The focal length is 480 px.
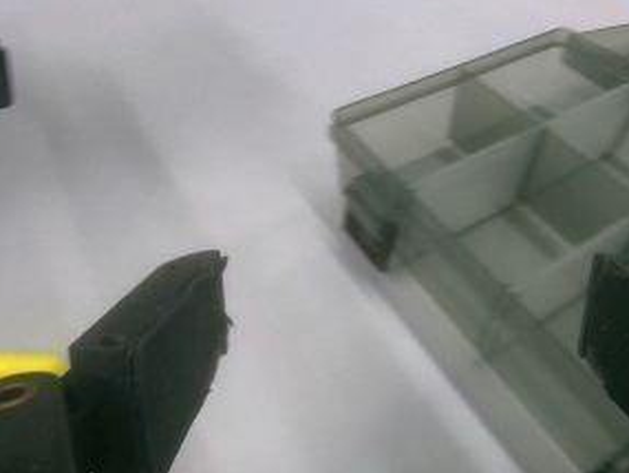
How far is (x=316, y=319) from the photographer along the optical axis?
0.588 feet

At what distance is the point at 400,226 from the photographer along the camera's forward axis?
0.542 feet

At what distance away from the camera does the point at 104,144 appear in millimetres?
255

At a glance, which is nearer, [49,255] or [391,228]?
[391,228]

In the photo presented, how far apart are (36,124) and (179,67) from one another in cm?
8.4

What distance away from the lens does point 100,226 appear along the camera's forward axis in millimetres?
218

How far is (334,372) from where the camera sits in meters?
0.17

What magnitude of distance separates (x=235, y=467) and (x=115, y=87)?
0.23 meters

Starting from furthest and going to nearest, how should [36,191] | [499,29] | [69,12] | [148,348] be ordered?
[69,12] > [499,29] > [36,191] > [148,348]

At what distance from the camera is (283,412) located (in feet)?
0.52

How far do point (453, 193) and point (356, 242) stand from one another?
42mm

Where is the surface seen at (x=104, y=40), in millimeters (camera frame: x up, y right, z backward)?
(125, -133, -322)

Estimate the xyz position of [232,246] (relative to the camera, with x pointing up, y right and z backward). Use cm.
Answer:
(-0.4, -3.3, -20.5)

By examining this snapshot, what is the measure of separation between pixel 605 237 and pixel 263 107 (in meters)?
0.19

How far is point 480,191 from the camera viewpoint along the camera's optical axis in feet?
0.59

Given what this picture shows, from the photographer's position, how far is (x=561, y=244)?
0.19 meters

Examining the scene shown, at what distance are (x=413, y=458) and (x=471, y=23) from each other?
0.904ft

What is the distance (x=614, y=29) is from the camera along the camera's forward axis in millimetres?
250

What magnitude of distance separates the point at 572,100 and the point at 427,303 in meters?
0.13

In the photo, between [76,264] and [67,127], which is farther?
[67,127]

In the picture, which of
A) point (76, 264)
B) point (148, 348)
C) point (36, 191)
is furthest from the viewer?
point (36, 191)

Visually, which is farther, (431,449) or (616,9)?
(616,9)

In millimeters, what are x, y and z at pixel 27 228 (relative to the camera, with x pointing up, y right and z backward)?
(3, -124, -221)
